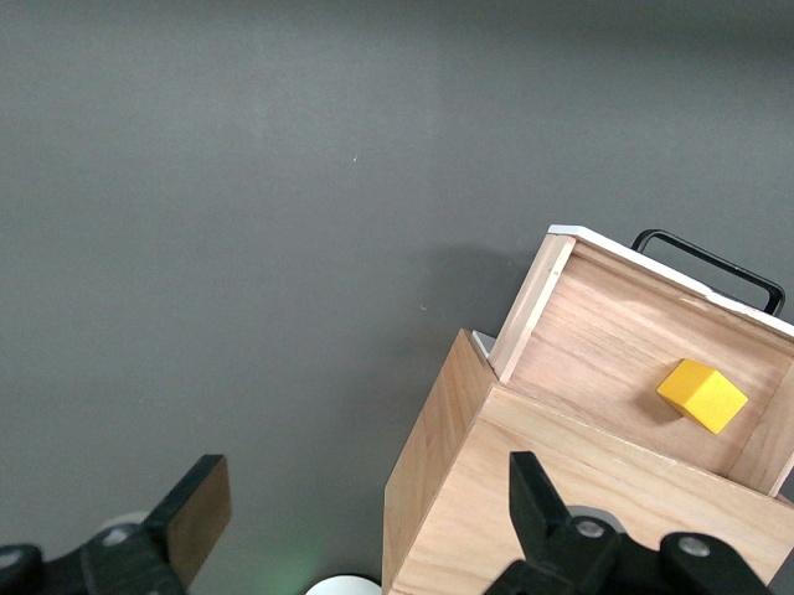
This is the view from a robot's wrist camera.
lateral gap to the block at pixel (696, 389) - 30.4 cm to the right
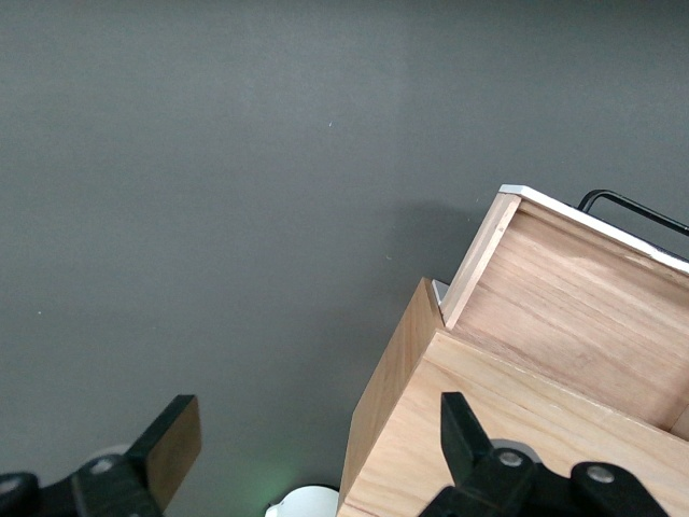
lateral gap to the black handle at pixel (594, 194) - 26.1 cm to the right
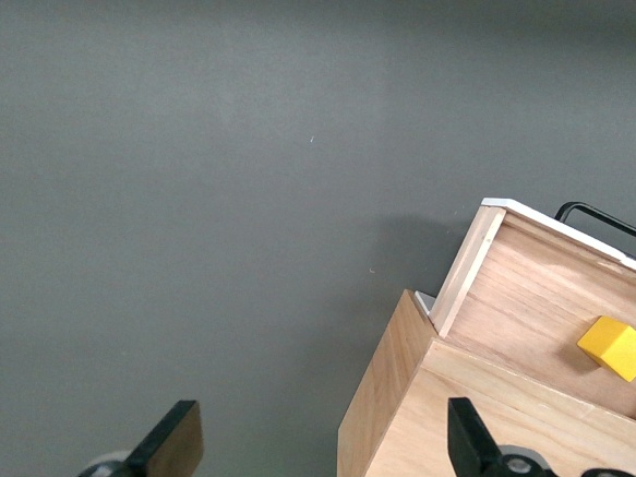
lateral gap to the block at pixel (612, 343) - 30.4 cm to the right
